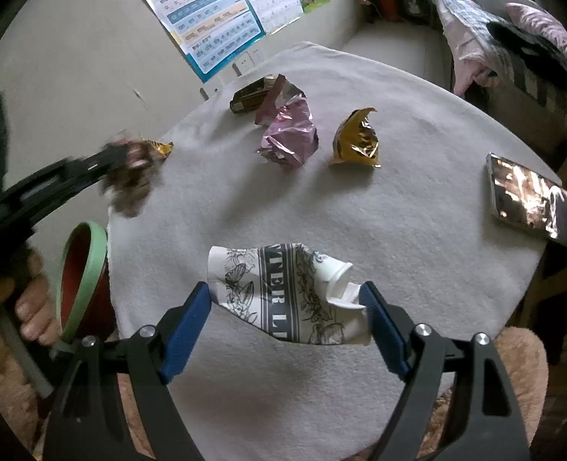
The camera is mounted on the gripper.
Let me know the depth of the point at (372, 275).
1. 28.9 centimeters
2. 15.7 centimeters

2.

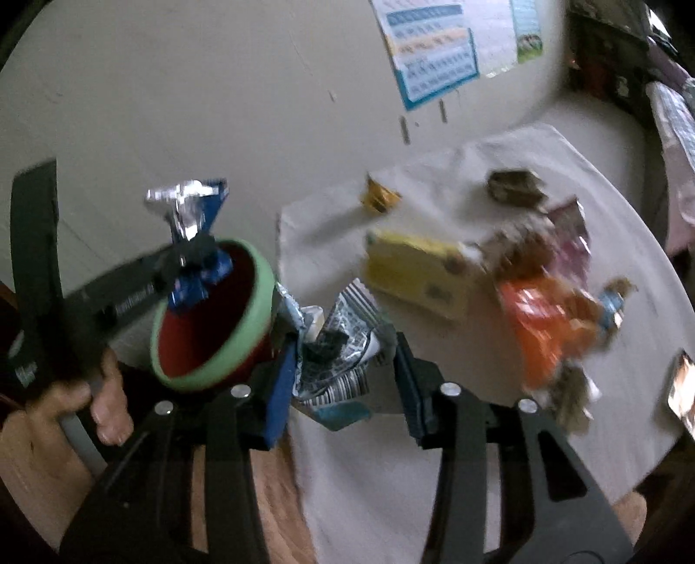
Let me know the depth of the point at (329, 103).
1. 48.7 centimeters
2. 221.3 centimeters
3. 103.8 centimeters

1.

